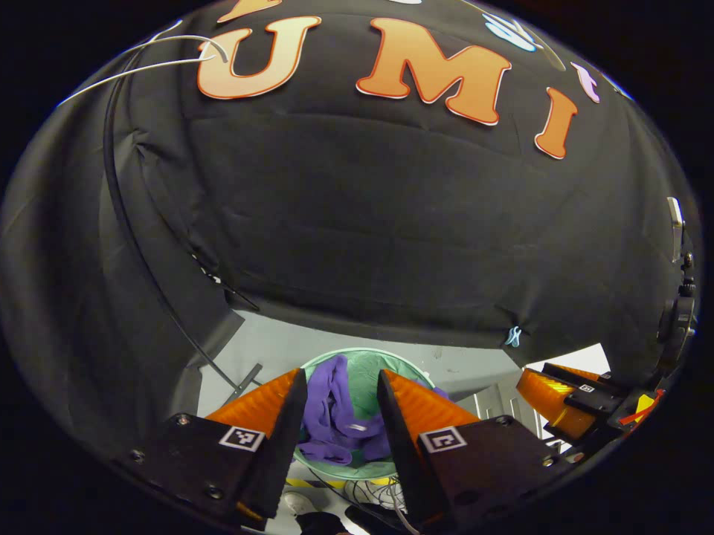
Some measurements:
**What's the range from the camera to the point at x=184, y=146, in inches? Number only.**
19.5

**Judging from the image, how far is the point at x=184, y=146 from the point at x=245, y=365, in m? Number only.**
0.993

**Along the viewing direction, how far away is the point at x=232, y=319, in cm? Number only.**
100.9

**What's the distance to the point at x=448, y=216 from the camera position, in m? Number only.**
0.605

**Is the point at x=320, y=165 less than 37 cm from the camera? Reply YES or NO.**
NO

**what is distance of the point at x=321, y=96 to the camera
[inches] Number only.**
15.8

